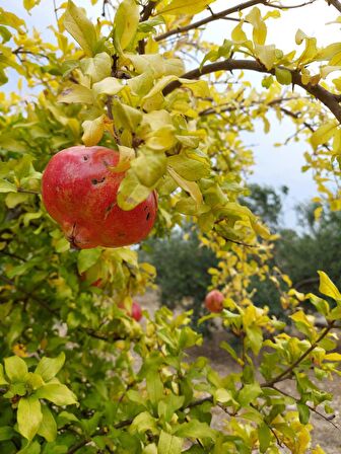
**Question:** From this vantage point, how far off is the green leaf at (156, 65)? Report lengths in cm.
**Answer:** 48.7 cm.

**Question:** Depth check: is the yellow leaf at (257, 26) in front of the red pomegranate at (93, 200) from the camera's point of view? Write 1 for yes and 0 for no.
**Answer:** 0

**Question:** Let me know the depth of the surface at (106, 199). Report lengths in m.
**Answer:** That's 0.484 m.

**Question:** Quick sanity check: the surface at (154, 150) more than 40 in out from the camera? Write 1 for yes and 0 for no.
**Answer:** 0

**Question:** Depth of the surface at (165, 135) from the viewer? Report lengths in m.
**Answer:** Close to 0.420 m.

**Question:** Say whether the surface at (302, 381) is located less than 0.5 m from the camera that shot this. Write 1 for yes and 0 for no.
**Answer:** 0

